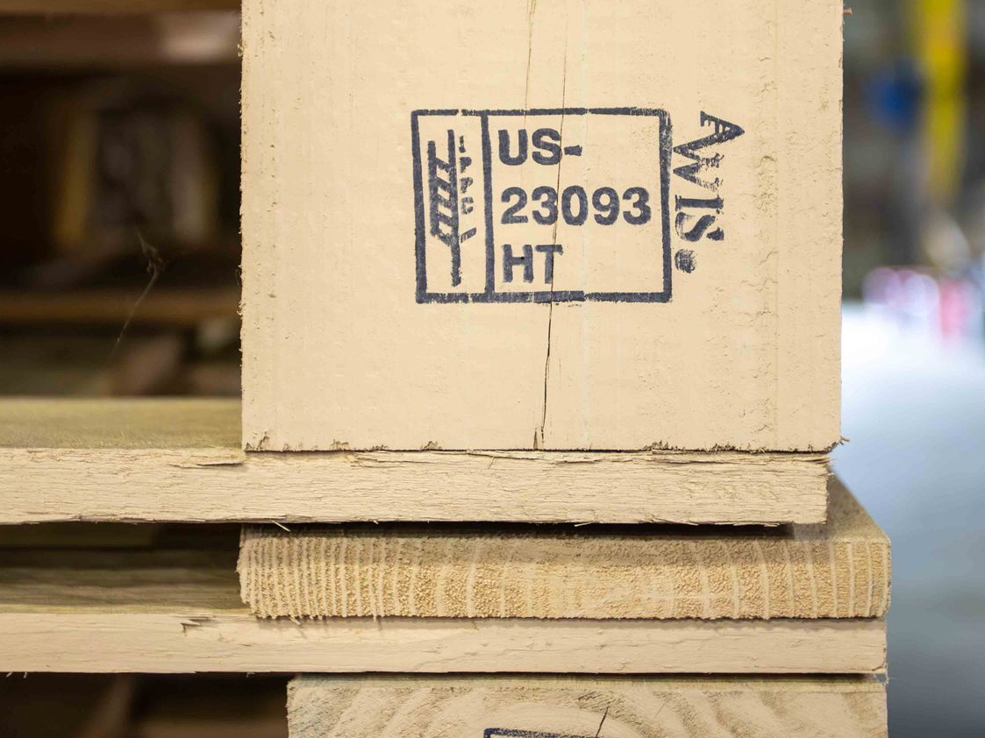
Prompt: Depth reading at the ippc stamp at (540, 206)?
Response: 10.5 inches from the camera.

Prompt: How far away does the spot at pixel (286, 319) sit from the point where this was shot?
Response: It's roughly 10.4 inches from the lens.

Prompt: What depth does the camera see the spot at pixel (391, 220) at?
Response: Around 10.4 inches.

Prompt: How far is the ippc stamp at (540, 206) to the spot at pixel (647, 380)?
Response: The distance is about 1.7 inches.

